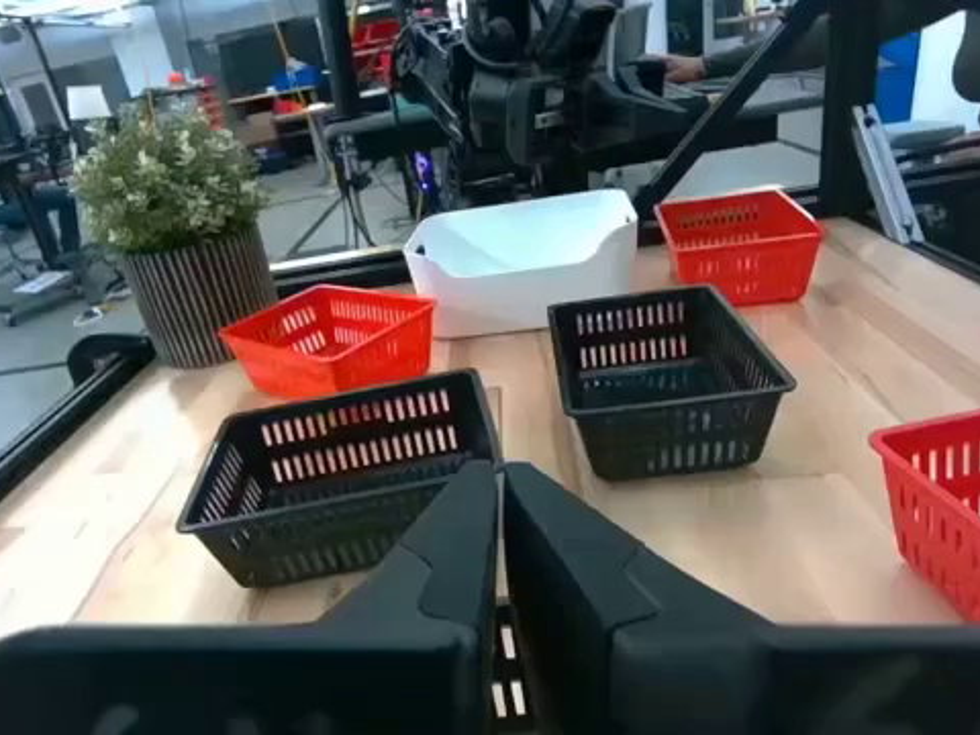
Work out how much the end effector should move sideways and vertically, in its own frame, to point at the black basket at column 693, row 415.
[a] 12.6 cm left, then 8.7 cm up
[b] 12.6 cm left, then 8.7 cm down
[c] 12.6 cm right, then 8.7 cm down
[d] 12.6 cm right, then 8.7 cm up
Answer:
[c] 12.6 cm right, then 8.7 cm down
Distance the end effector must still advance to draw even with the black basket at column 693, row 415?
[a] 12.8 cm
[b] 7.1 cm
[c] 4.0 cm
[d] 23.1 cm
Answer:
[d] 23.1 cm
